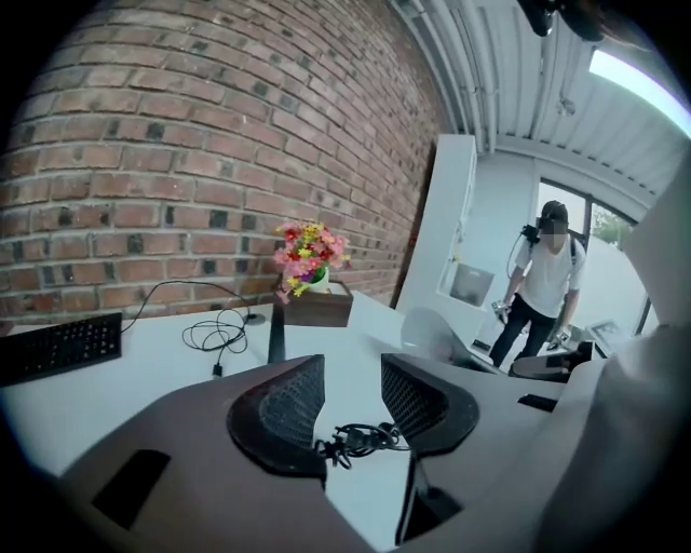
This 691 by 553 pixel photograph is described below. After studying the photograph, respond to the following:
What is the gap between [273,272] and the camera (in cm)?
46.7

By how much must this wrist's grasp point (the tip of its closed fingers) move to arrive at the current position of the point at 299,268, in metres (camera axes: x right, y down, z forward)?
(-0.098, -0.069, 0.175)

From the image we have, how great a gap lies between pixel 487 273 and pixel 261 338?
122.2 centimetres

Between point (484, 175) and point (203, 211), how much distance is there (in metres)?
2.68

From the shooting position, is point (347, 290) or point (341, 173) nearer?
point (347, 290)

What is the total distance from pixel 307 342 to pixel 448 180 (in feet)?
4.06

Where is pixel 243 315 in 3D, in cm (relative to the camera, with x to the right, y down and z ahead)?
(-26.8, 9.8, 36.4)

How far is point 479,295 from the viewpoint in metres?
0.93

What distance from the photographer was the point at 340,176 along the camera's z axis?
525mm

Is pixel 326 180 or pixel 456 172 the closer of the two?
pixel 326 180

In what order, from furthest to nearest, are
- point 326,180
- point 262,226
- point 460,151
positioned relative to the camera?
point 460,151, point 326,180, point 262,226

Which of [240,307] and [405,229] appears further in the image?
[405,229]

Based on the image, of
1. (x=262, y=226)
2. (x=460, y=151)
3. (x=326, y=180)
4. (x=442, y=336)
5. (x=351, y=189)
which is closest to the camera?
(x=442, y=336)

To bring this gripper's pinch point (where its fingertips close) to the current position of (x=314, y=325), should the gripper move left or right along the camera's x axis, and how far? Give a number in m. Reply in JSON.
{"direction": "left", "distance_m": 0.099}

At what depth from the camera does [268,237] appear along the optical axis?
16.49 inches

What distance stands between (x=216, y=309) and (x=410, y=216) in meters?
1.15

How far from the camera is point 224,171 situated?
27.5cm

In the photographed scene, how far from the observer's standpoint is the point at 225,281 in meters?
0.36

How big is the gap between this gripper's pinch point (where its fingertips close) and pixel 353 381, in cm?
20.9

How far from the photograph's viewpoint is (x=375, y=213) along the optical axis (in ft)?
2.44

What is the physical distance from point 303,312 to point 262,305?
154mm

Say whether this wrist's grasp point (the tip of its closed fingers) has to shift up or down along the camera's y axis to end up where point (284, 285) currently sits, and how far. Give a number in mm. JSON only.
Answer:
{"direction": "up", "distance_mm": 36}

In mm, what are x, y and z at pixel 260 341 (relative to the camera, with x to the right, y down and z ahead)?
(-186, 136, 304)

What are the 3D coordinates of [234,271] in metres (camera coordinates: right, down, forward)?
(-0.301, -0.014, 0.377)

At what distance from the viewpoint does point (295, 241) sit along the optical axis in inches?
12.97

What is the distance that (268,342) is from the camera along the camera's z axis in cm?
30.7

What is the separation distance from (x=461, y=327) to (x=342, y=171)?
1.12 meters
